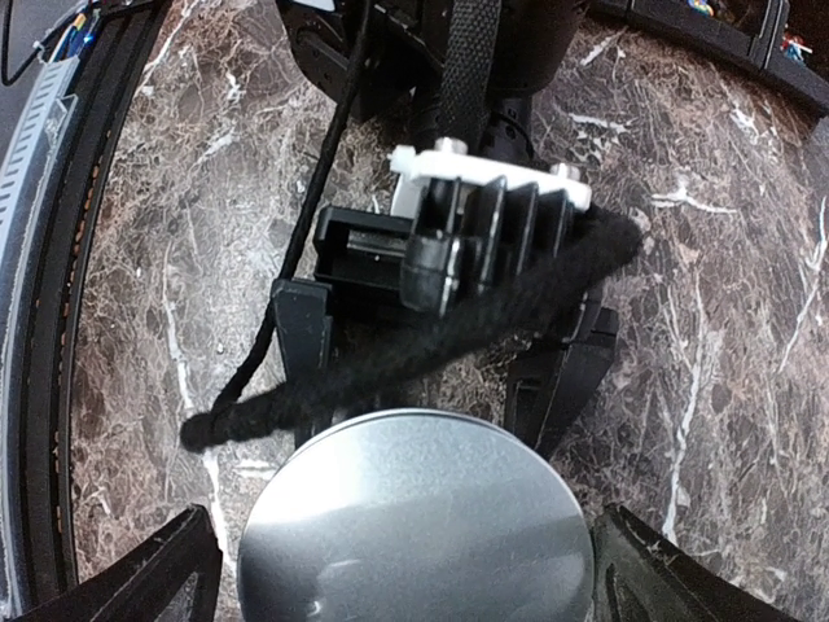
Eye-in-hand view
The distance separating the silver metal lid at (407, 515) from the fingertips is 0.007 m.
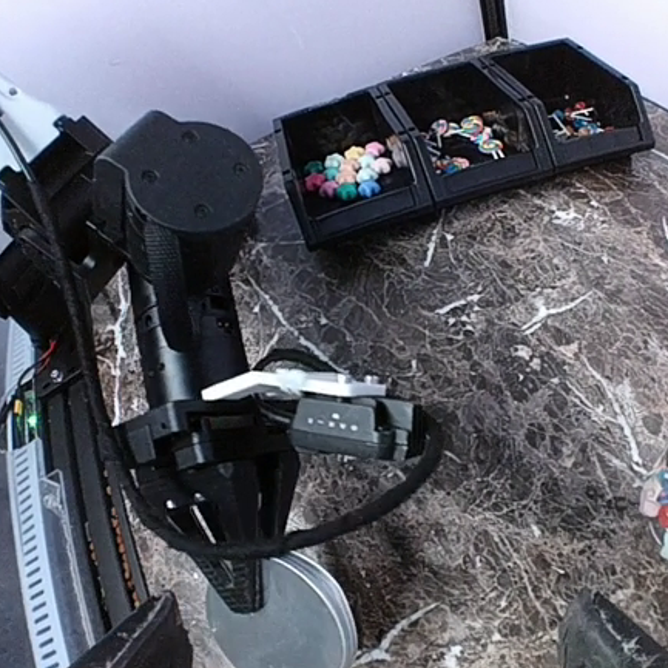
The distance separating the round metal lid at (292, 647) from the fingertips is 0.171 m.
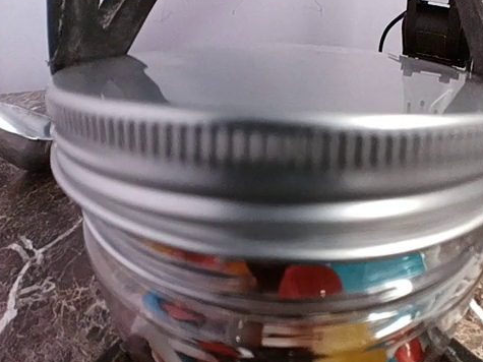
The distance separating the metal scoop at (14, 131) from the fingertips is 0.244 m.
